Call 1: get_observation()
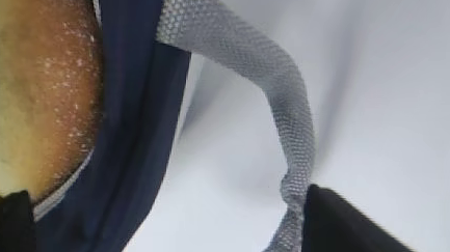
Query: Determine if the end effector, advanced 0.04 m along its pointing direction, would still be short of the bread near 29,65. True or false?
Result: True.
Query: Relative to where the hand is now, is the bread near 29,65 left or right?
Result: Left.
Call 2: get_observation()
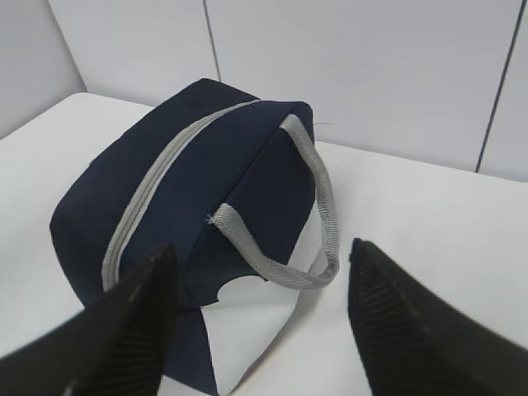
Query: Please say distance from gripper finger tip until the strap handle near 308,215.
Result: Roughly 0.234 m.
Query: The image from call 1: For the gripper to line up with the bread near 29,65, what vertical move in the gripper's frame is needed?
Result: Up 0.020 m.
